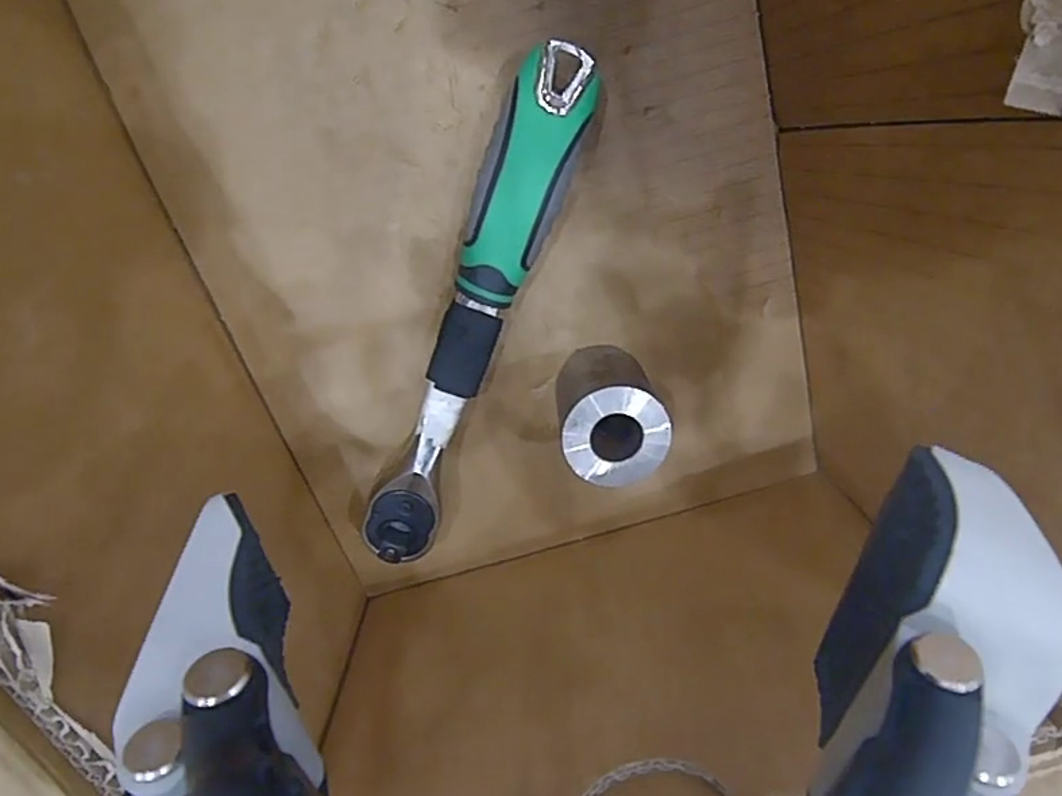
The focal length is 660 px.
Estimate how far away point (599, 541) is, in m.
0.291
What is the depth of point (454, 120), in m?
0.223
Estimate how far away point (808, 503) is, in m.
0.276
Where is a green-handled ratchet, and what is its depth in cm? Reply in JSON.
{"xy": [529, 159], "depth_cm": 20.8}
